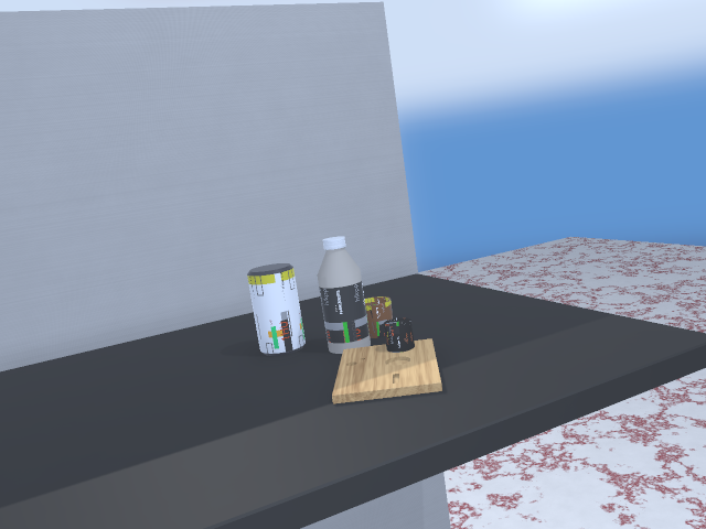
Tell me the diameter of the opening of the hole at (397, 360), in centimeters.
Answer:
3 cm
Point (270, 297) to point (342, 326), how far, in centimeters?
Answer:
11 cm
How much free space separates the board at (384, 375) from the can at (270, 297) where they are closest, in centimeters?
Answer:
8 cm
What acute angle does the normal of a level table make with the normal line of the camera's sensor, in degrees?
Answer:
81°
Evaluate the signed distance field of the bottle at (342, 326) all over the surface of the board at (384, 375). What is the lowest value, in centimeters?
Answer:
1 cm
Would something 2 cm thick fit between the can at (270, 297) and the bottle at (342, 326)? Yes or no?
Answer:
Yes
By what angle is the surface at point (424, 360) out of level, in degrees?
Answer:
0°
